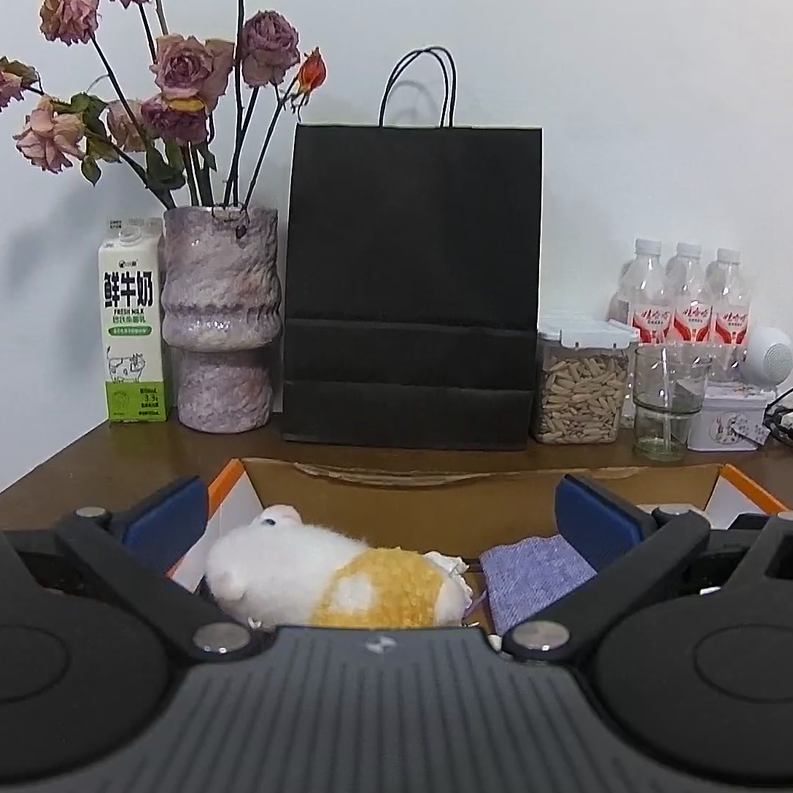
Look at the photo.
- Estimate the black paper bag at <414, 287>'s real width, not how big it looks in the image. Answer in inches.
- About 9.9 inches across.
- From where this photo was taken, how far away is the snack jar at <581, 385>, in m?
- Approximately 0.540 metres.
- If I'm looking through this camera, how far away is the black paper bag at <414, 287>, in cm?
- Approximately 53.2 centimetres.
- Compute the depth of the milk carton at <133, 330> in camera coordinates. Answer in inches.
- Roughly 22.3 inches from the viewpoint.
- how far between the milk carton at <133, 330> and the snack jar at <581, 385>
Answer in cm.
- About 49.1 centimetres.
